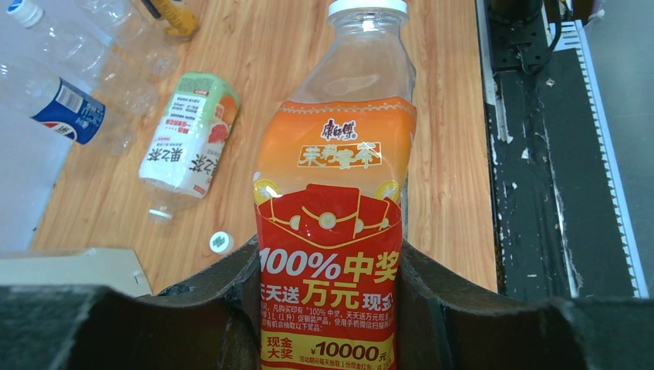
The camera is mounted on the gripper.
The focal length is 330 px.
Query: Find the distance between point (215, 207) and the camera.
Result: about 19.0 inches
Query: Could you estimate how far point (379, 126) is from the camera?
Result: about 3.7 inches
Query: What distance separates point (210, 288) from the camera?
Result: about 3.0 inches
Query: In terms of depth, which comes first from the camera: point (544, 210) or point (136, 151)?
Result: point (544, 210)
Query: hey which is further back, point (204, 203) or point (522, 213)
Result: point (204, 203)
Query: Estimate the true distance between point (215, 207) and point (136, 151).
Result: about 8.0 inches
